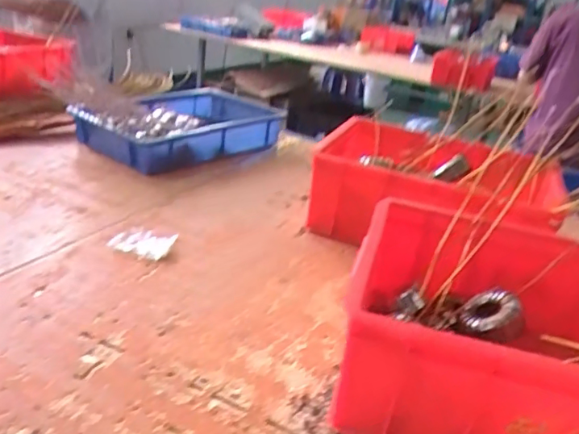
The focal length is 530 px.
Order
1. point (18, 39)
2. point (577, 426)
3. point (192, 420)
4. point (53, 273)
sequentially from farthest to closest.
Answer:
point (18, 39) > point (53, 273) > point (192, 420) > point (577, 426)

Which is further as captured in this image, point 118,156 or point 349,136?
point 118,156

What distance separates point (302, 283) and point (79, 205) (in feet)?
1.404

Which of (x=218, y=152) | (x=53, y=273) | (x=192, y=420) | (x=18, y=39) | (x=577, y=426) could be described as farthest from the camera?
(x=18, y=39)

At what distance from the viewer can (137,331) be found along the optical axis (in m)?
0.636

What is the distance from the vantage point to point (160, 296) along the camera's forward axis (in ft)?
2.343

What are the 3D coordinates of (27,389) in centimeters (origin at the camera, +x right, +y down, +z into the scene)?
(-26.2, 17.3, 53.6)

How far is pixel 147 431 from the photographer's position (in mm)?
510

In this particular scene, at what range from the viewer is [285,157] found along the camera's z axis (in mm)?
1224

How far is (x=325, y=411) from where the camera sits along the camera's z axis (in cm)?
56.1

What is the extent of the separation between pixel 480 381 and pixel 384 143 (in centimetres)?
64.2

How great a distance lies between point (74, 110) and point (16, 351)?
708 mm

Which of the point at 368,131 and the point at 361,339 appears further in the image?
the point at 368,131

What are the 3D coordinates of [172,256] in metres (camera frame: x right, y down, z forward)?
(-0.174, 0.059, 0.793)

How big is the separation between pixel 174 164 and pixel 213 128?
0.114 m

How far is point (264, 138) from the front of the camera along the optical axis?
123.9 centimetres

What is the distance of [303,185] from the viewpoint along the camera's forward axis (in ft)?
3.599

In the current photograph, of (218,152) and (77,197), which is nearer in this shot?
(77,197)

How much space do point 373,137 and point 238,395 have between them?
2.085ft

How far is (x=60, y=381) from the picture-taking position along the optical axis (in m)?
0.553

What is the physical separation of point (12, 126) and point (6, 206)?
505 mm

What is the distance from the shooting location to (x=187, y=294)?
73.0 centimetres

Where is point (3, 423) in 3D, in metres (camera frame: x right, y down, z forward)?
(-0.265, 0.191, 0.496)
